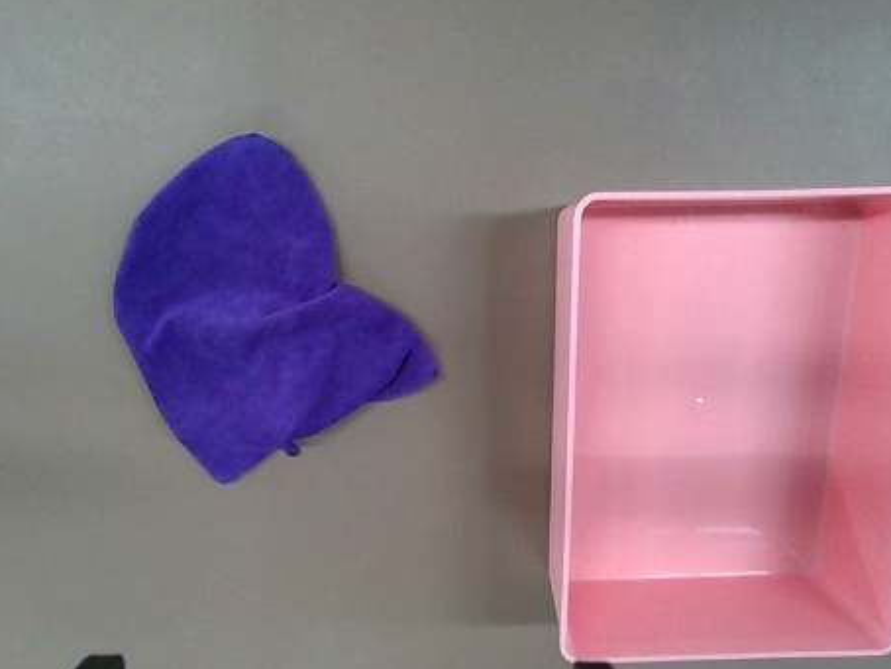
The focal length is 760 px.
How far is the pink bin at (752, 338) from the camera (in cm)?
54.0
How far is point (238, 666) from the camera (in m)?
0.651
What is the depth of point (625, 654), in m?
0.530
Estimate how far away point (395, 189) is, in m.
0.546
